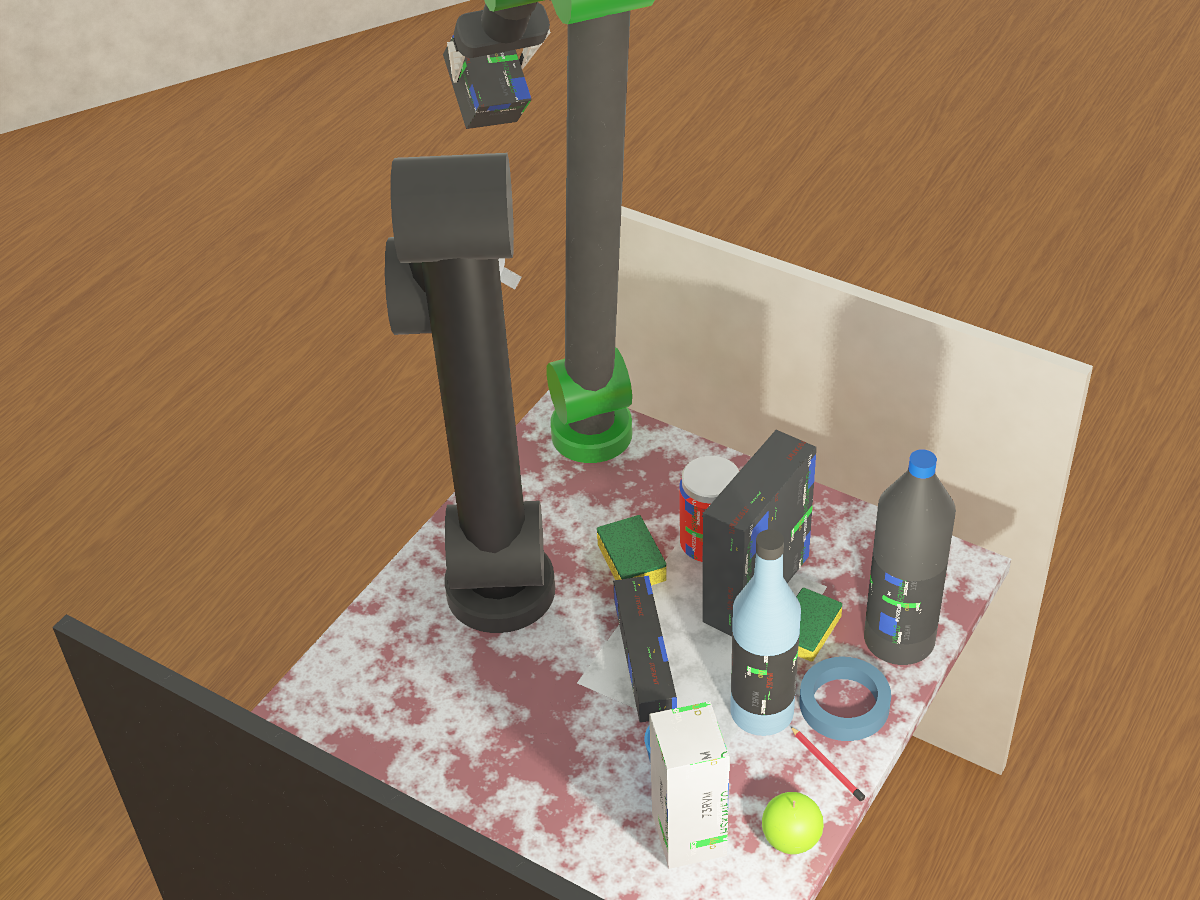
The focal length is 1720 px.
Estimate the roll of tape's real width, not how big it looks in the image. Answer in feet.
Answer: about 0.3 feet
Would you mind estimating how wide the bottle near x=909, y=564 is in feet?
Answer: about 0.3 feet
Could you check which is nearer to the camera, the box near x=490, y=89 or the bottle near x=909, y=564?
Answer: the bottle
the depth at the sponge near x=631, y=550 in feet?
Answer: about 7.2 feet
